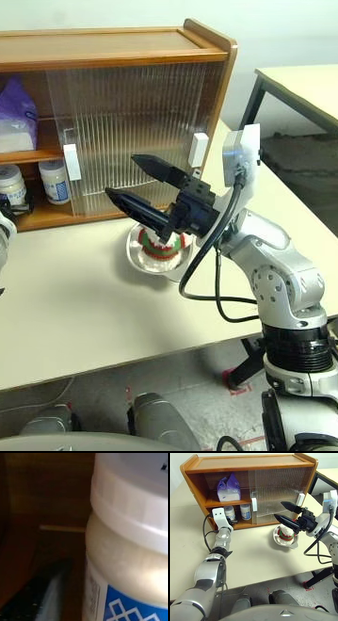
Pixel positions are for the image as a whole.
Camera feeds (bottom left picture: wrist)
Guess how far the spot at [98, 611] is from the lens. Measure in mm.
97 mm.
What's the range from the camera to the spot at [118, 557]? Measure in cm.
8.1 cm.
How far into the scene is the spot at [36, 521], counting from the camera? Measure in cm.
21.5 cm.
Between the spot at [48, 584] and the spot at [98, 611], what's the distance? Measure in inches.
0.8 in.
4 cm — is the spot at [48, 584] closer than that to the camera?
No.
